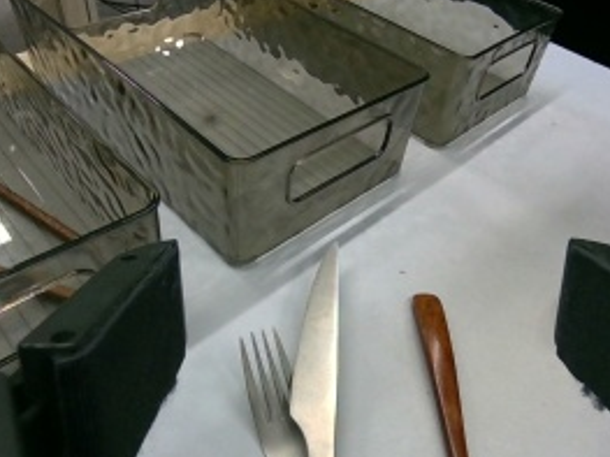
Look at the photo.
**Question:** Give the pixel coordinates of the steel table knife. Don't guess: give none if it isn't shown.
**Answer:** [318, 360]

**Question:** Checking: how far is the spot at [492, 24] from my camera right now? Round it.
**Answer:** 0.45 m

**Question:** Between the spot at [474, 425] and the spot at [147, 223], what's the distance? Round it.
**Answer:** 0.17 m

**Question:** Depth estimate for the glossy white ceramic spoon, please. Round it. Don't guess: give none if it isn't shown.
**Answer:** none

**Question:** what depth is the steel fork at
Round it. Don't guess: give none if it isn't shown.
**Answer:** 0.22 m

